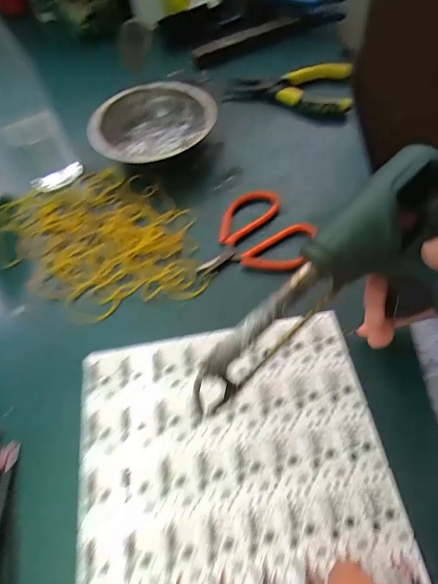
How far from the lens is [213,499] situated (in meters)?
0.251

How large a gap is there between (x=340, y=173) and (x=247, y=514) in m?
0.326

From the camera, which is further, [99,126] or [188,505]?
[99,126]

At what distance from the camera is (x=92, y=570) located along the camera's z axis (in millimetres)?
236

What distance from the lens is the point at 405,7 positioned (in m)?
0.442

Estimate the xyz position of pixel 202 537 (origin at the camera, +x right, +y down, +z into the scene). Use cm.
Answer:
(-1.0, 15.4, 24.1)

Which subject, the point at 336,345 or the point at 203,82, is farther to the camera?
the point at 203,82

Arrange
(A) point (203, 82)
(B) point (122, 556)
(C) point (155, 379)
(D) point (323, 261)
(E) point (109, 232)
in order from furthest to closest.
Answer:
(A) point (203, 82) > (E) point (109, 232) > (C) point (155, 379) > (B) point (122, 556) > (D) point (323, 261)

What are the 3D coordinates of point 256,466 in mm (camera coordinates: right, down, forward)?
(25, 118, 259)

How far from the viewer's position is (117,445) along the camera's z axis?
274mm

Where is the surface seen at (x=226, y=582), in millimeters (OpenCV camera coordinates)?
(4, 173, 228)

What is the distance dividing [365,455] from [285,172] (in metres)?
0.283

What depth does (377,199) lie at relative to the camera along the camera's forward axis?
7.86 inches

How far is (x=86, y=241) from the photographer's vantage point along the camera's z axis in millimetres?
370

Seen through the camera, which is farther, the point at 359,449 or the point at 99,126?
the point at 99,126

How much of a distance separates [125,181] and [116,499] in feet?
0.984

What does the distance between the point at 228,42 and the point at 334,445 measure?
0.455m

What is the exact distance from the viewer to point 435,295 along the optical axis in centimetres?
22.5

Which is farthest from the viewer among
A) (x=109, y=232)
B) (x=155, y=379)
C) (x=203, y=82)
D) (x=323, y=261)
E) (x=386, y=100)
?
(x=386, y=100)

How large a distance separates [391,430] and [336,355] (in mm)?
67

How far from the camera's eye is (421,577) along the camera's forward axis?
222mm

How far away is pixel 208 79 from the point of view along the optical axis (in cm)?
46.8

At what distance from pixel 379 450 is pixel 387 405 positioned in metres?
0.043
